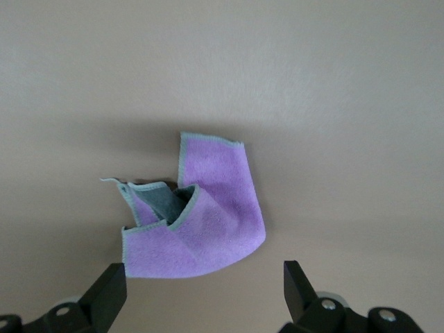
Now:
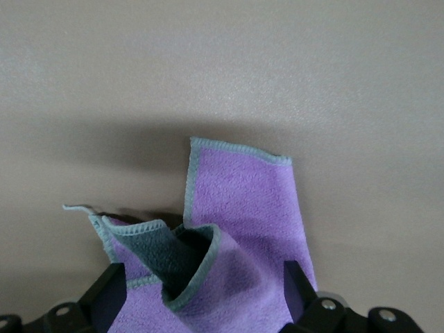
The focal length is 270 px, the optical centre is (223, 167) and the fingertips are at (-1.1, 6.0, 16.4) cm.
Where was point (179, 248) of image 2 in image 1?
[175, 198]
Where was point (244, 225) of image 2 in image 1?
[216, 187]
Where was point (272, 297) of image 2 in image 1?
[234, 230]
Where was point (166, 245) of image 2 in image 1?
[167, 196]
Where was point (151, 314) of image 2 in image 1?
[160, 244]
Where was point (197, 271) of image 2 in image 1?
[184, 208]
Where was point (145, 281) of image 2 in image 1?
[155, 225]
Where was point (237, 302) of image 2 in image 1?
[210, 228]
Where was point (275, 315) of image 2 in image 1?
[236, 240]
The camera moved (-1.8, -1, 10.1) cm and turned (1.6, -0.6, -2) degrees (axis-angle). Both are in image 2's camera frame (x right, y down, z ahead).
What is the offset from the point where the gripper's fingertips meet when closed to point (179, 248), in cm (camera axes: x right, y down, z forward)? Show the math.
Match in image 1: (175, 198)
Lens distortion: small
Corrected for the turn = (175, 198) rotated by (-1.6, 0.6, 2) degrees = (177, 204)
Parallax in y = 204 - 248 = -44 px
Pixels from centre = 204 - 167 = 37 px
Depth = (focal length · move down - pixels from centre · move ahead) / parallax = (270 · (-1) - 37 · 10.1) / (-44) = (-270 - 373.7) / (-44) = -643.7 / (-44) = 14.6 cm
Right of the camera = (x - centre x) · depth / focal length = (179 - 223) · 14.6 / 270 = -2.4 cm
Down from the camera = (y - centre y) · depth / focal length = (248 - 167) · 14.6 / 270 = 4.4 cm
Offset = (right, down, depth) - fingertips = (-2.4, 4.4, 14.6) - (-1.1, 6.0, 16.4) = (-1.3, -1.6, -1.8) cm
Would closing now pinch that exact spot? no
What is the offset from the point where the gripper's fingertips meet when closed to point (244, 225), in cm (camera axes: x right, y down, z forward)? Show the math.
Match in image 1: (216, 187)
Lens distortion: small
Corrected for the turn = (216, 187) rotated by (-1.6, 0.6, 2) degrees = (218, 194)
Parallax in y = 194 - 225 = -31 px
Pixels from centre = 194 - 167 = 27 px
Depth = (focal length · move down - pixels from centre · move ahead) / parallax = (270 · (-1) - 27 · 10.1) / (-31) = (-270 - 272.7) / (-31) = -542.7 / (-31) = 17.5 cm
Right of the camera = (x - centre x) · depth / focal length = (244 - 223) · 17.5 / 270 = 1.4 cm
Down from the camera = (y - centre y) · depth / focal length = (225 - 167) · 17.5 / 270 = 3.8 cm
Offset = (right, down, depth) - fingertips = (1.4, 3.8, 17.5) - (-1.1, 6.0, 16.4) = (2.5, -2.2, 1.1) cm
Would closing now pinch that exact spot? no
